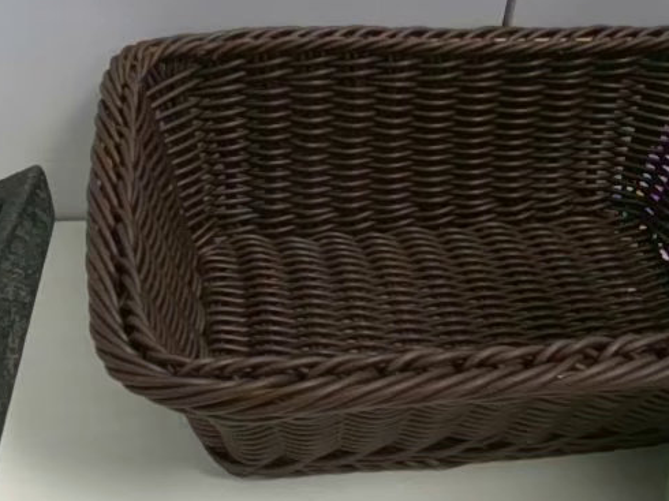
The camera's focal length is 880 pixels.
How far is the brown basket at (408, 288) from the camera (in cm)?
39.4
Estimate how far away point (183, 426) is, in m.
0.363
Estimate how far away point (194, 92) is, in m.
0.397
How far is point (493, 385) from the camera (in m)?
0.265
